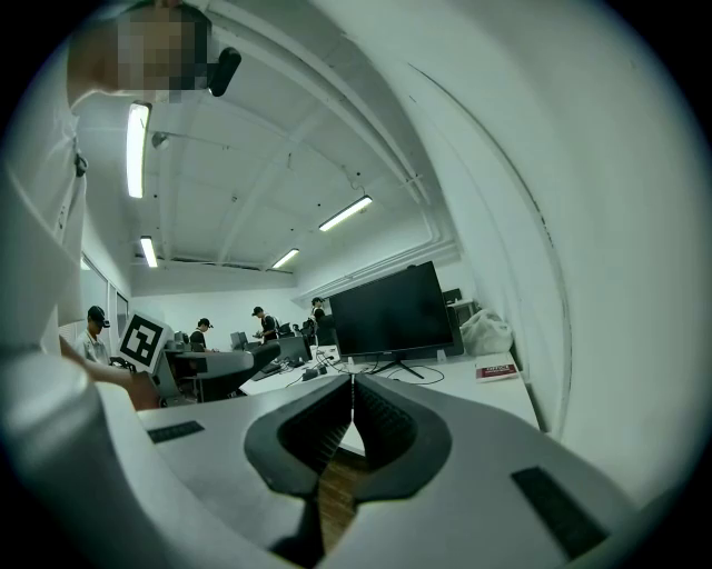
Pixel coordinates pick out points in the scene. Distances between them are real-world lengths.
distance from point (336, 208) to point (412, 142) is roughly 6.5 feet
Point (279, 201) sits 9.4 feet from the camera.
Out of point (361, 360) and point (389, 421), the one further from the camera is point (361, 360).
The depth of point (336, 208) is 11.3 feet.
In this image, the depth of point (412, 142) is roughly 6.3 feet.
